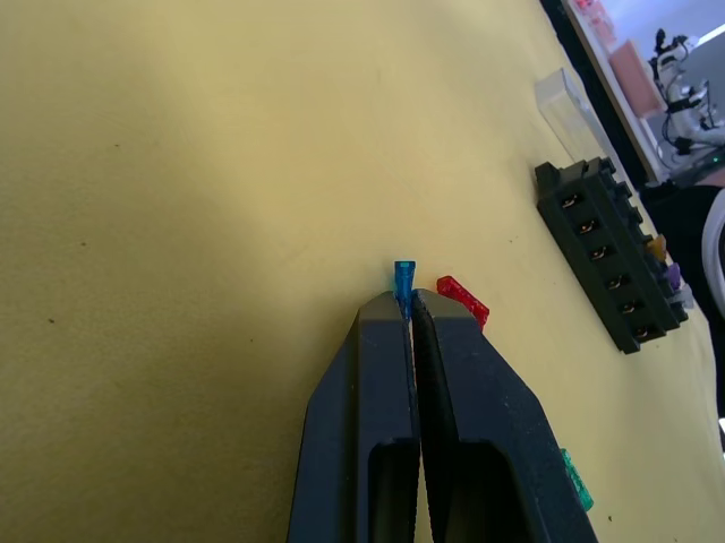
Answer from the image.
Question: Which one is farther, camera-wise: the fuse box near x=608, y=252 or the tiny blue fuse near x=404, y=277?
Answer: Looks like the fuse box.

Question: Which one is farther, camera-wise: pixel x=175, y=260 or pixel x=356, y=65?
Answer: Looks like pixel x=356, y=65.

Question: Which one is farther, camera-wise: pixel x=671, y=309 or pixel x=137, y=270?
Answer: Looks like pixel x=671, y=309.

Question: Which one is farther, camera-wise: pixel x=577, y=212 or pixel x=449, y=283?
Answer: Looks like pixel x=577, y=212.

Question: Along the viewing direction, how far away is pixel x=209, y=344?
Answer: That's 7.3 cm.

